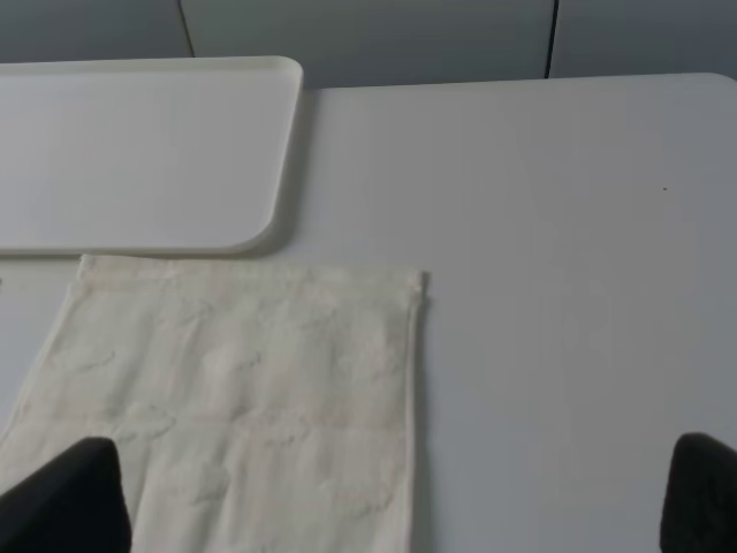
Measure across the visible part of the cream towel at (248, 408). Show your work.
Actual span: about 24.3 cm
Opposite edges: (17, 399), (414, 415)
Span in the image = sqrt((414 - 17)^2 + (415 - 399)^2) = 397 px
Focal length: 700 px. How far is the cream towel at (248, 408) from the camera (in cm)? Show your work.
Distance from the camera = focal length * actual span / span in the image = 700 * 24.3 / 397 = 42.8 cm
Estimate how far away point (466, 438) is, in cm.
40.6
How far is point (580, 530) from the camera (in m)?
0.371
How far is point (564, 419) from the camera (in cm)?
41.1
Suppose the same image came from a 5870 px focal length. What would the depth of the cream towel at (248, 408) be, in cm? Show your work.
Distance from the camera = focal length * actual span / span in the image = 5870 * 24.3 / 397 = 359.3 cm
